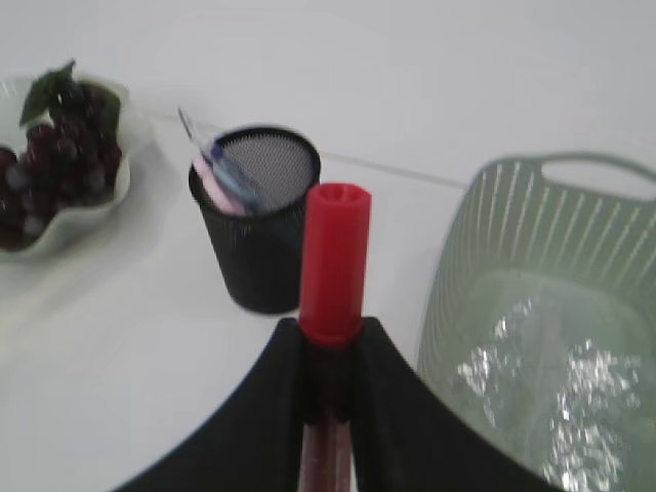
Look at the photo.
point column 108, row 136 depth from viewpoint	440 mm
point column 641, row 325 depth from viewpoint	328 mm
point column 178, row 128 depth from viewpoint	515 mm
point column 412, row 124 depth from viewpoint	491 mm
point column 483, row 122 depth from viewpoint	485 mm
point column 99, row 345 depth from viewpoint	358 mm
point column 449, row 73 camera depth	542 mm
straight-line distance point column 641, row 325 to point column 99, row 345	365 mm
